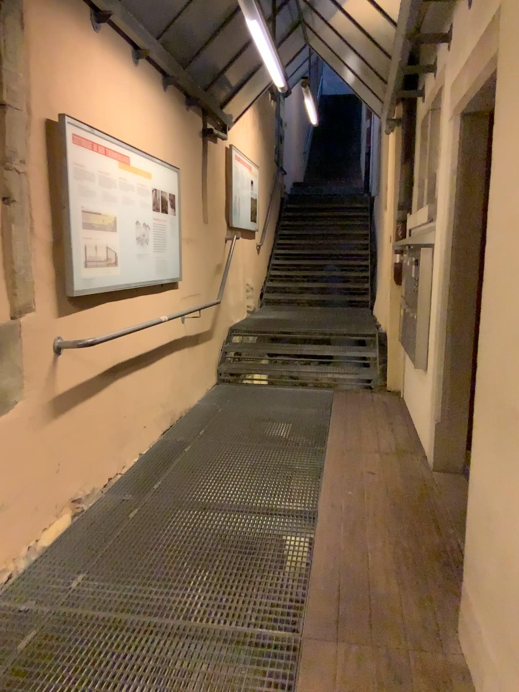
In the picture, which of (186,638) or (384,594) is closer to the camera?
(186,638)

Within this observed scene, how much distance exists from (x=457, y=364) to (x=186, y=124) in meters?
2.99

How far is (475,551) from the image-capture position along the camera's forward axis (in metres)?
1.73

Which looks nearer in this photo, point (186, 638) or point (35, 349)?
point (186, 638)

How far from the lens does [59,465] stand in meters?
2.88

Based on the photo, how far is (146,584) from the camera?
231 cm

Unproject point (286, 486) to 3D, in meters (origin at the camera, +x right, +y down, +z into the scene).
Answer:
(0.16, 0.86, 3.31)

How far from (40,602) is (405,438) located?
2805 millimetres

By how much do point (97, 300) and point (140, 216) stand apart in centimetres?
82

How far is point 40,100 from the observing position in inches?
106

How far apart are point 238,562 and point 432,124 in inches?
116

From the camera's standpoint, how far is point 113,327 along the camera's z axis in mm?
3467

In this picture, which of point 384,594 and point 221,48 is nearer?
point 384,594

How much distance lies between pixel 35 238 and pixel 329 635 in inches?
81.8

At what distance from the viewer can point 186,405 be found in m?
4.89

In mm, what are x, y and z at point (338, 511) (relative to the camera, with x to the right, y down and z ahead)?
(415, 901, 2988)

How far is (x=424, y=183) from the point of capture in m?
3.98

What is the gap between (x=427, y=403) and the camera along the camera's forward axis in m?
3.81

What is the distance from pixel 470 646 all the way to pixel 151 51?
380 cm

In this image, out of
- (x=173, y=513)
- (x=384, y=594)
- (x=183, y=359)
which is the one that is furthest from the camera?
(x=183, y=359)

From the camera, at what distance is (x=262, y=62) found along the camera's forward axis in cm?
344

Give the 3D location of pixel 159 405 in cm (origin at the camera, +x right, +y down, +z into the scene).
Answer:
(-74, 50, 428)

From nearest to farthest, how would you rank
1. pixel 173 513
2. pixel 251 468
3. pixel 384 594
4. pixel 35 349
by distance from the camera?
1. pixel 384 594
2. pixel 35 349
3. pixel 173 513
4. pixel 251 468
